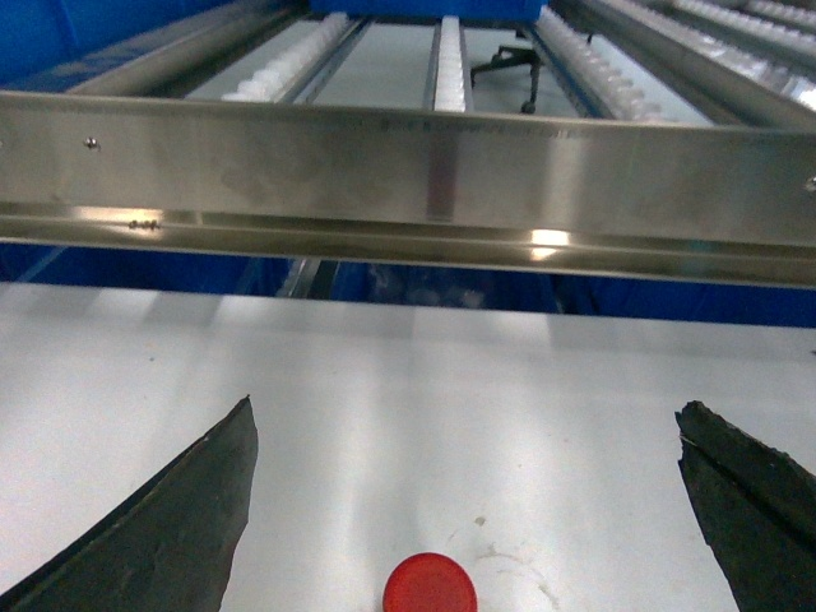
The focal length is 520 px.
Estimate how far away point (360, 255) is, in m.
0.323
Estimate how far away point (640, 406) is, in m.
0.353
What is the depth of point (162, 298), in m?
0.410
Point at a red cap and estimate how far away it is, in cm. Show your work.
Pixel: (430, 587)
Edge pixels: (386, 582), (472, 582)
Span in pixels = 472 - 386 = 86 px
True span ≈ 3.4 cm
Distance from the camera = focal length × true span / span in pixels = 520 × 3.4 / 86 = 20.6 cm
